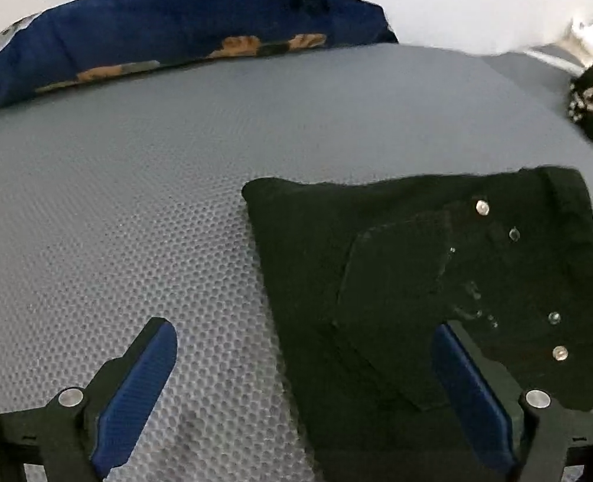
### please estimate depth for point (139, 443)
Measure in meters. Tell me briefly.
In camera coordinates, point (139, 443) has a depth of 0.153 m.

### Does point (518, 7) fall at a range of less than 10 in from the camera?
no

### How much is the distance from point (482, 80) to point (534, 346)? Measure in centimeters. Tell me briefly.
Going straight from point (482, 80) to point (534, 346) covers 50.4 cm.

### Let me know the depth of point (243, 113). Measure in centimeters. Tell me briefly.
The range from the camera to point (243, 113) is 35.8 cm.

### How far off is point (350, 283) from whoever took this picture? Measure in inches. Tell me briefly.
Point (350, 283) sits 8.2 in from the camera.

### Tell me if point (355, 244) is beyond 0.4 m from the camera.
no

